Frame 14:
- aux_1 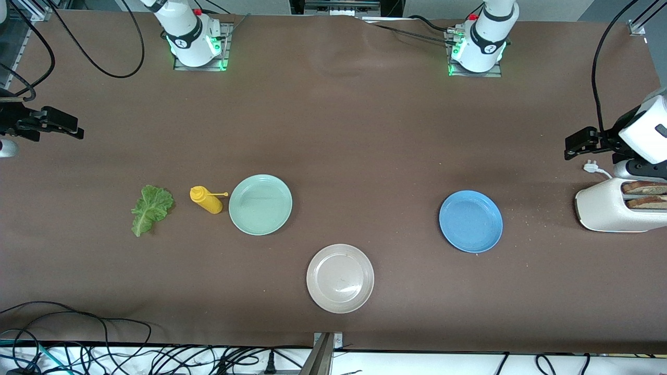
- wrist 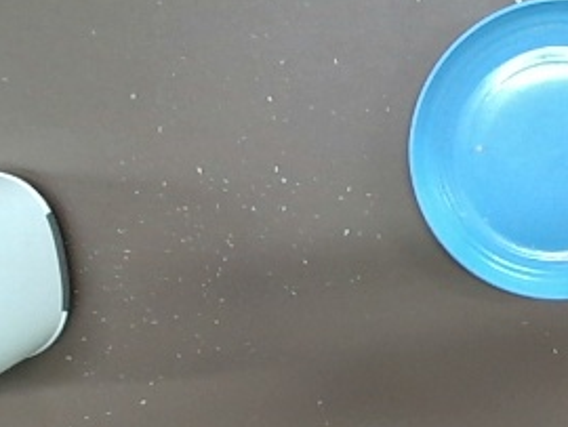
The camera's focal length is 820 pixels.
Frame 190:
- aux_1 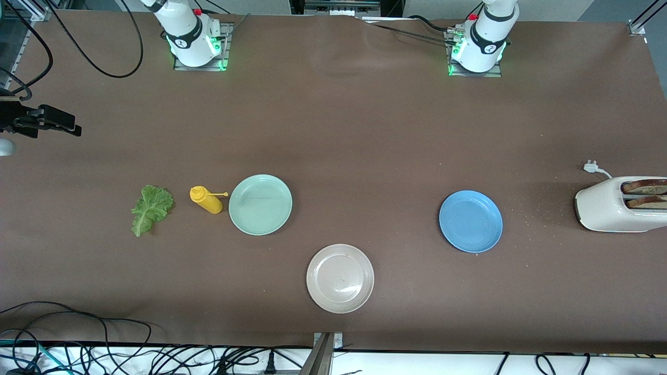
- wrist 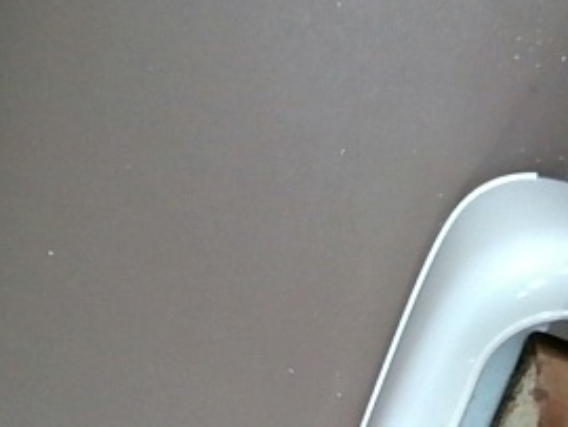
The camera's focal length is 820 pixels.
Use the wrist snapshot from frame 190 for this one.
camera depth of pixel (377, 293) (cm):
42.2
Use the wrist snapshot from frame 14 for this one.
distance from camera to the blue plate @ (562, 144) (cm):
52.8
